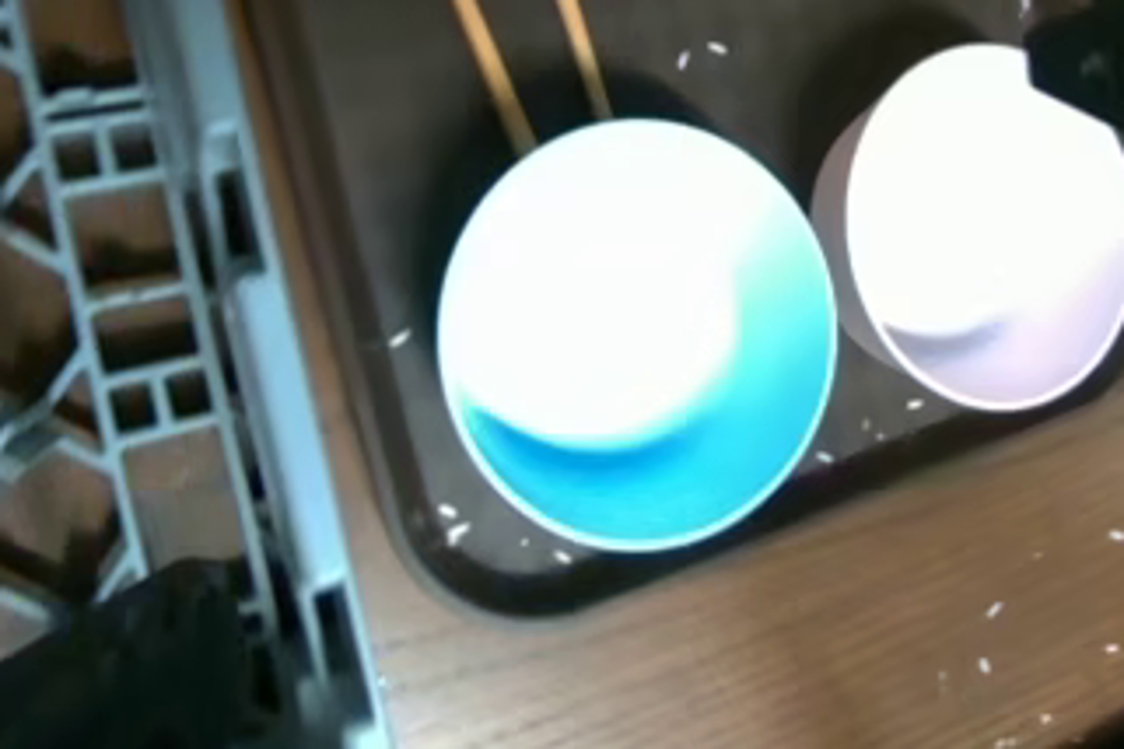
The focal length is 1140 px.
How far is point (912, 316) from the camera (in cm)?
40.9
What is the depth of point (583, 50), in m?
0.367
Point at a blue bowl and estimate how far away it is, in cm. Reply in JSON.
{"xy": [632, 327], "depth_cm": 36.1}
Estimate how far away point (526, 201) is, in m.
0.330
